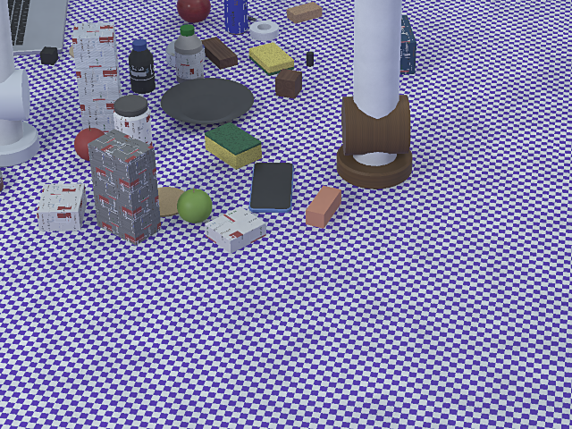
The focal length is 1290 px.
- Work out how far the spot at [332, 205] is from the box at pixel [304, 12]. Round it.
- 0.8 m
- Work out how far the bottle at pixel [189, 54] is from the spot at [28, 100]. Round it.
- 0.4 m
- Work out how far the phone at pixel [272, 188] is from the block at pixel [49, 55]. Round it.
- 0.7 m
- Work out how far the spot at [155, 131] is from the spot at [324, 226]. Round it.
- 0.5 m
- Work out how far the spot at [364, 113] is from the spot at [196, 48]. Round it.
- 0.5 m
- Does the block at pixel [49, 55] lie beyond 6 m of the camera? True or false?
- false
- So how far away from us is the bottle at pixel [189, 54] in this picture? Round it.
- 2.7 m
